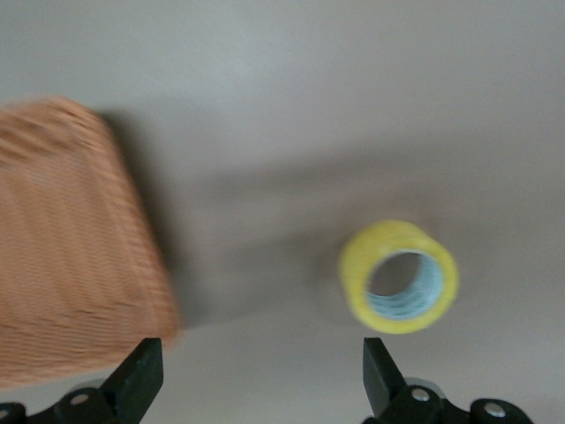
The TCP must translate sideways to align with the brown basket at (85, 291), by 205 mm to the left.
